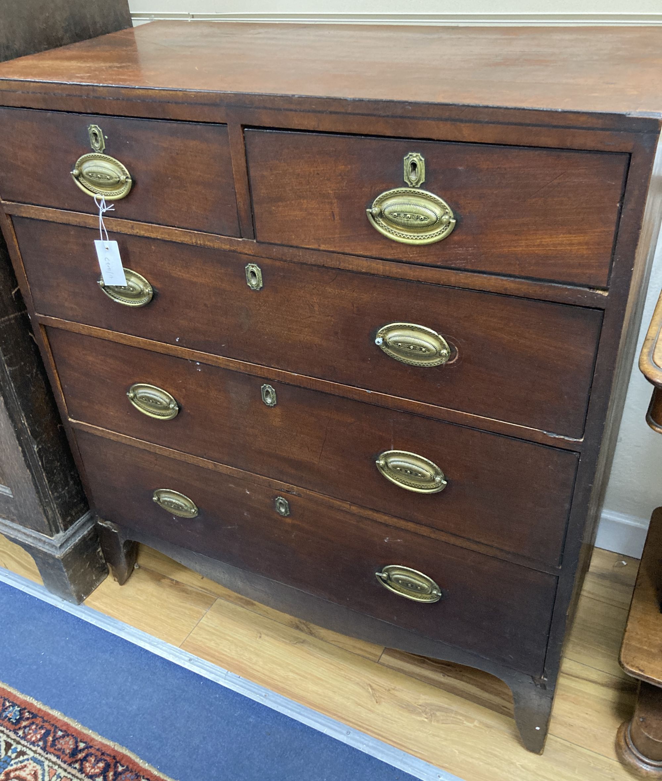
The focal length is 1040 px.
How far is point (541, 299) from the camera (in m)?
1.189
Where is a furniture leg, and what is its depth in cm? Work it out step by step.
Location: (117, 550)
Edge pixels: (106, 521), (128, 579)
Span in pixels = √((128 - 106)² + (579 - 521)²) = 62 px
Actual span ≈ 11.0 cm
Depth = focal length × actual span / span in pixels = 1040 × 11.0 / 62 = 184.5 cm
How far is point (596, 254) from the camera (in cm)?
114.4
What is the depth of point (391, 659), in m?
1.748
